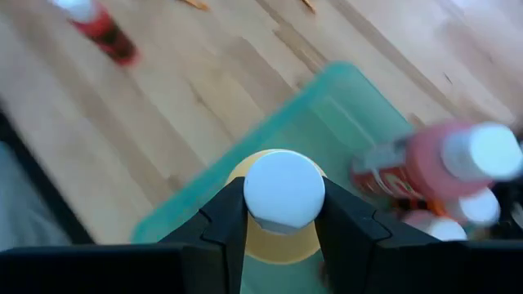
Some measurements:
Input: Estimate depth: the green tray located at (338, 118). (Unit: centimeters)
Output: 30.6 centimeters
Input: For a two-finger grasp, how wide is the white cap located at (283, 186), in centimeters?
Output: 2.7 centimeters
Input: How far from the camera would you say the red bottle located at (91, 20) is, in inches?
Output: 9.6 inches
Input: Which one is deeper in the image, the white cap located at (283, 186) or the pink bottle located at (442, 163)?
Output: the pink bottle
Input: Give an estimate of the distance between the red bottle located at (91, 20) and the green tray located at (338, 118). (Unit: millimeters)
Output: 268 millimeters
